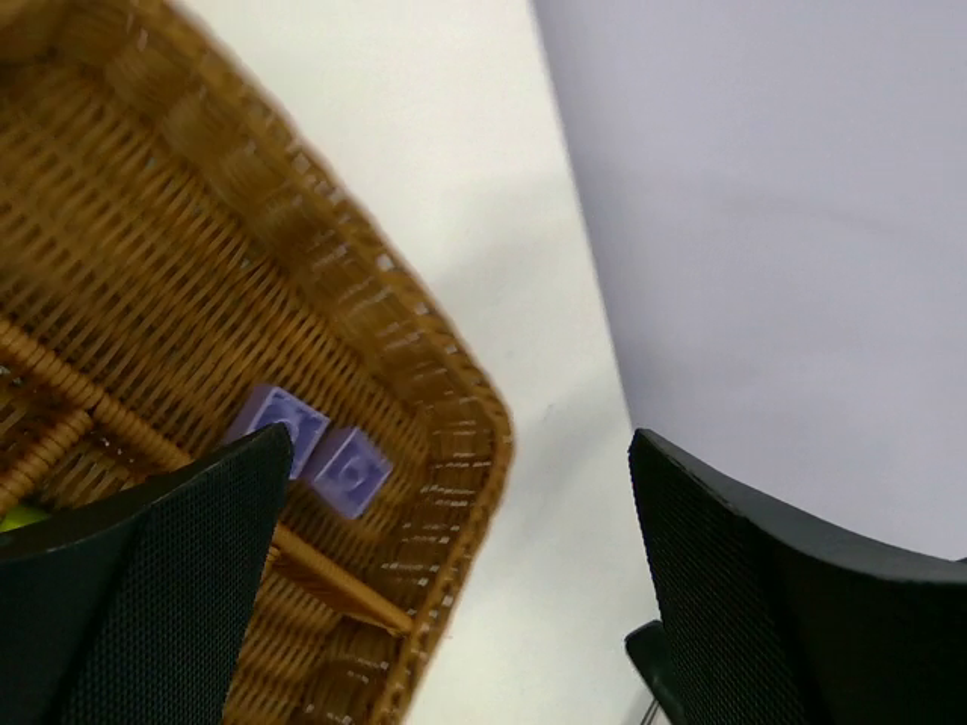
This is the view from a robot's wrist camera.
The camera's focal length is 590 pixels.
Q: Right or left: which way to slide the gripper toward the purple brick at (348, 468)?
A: Left
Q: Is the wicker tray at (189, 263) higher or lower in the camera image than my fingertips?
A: Higher
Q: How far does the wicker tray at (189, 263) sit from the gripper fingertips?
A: 6.7 inches
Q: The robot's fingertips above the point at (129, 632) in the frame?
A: Yes
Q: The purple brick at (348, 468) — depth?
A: 11.3 inches
